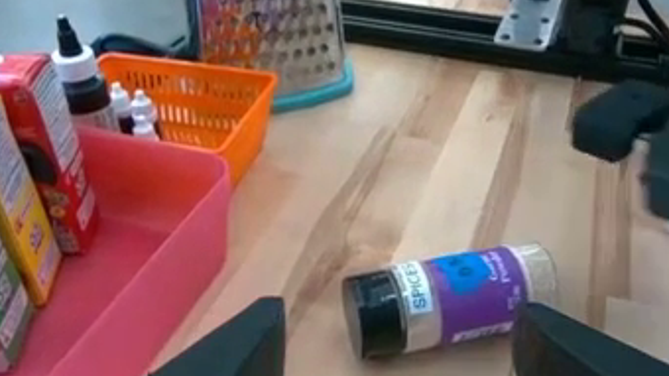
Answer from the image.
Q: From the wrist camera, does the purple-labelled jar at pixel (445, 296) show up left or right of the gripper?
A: right
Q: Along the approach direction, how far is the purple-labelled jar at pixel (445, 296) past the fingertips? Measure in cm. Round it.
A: 20 centimeters
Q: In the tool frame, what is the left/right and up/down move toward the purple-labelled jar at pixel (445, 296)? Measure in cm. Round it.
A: right by 4 centimeters, down by 10 centimeters
